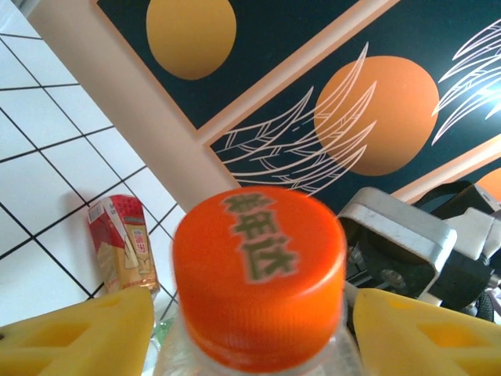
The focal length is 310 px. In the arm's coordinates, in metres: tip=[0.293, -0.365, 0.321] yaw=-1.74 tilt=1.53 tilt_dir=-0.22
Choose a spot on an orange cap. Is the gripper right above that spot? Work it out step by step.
Orange cap: at (284, 312)
Where the gripper would land: below the picture
Error right in the picture ≈ -0.020 m
Error up in the picture ≈ -0.028 m (measured parallel to the ground, though from here the point appears above the landing spot)
Picture right, in the arm's axes = (cos(yaw), sin(yaw)) = (cos(-1.74), sin(-1.74)) = (-0.168, -0.986)
Picture up, in the arm's axes = (-sin(yaw), cos(yaw)) = (0.986, -0.168)
Move = error right · picture right + error up · picture up = -0.020 · (-0.168, -0.986) + (-0.028) · (0.986, -0.168) = (-0.024, 0.024) m
Target = tip + move = (0.293, -0.365) + (-0.024, 0.024) = (0.269, -0.341) m
Length of the move = √((-0.024)² + 0.024²) = 0.034 m
Lined up (within 0.02 m)? 0.034 ≥ 0.02, so no
